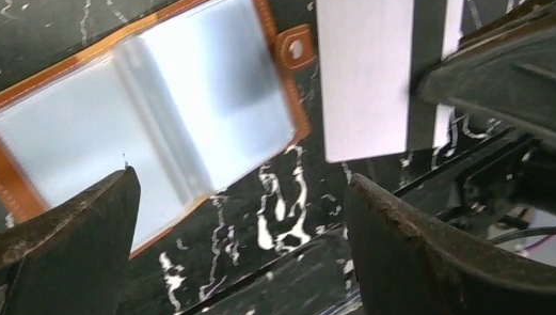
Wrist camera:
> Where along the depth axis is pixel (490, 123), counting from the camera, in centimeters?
42.2 centimeters
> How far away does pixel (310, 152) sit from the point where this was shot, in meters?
0.301 meters
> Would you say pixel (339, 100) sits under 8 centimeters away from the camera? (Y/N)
N
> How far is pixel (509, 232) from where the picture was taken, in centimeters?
48.7 centimeters
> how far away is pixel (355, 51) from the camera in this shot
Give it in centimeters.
17.8 centimeters
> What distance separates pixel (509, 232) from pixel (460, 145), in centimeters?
14.3 centimeters
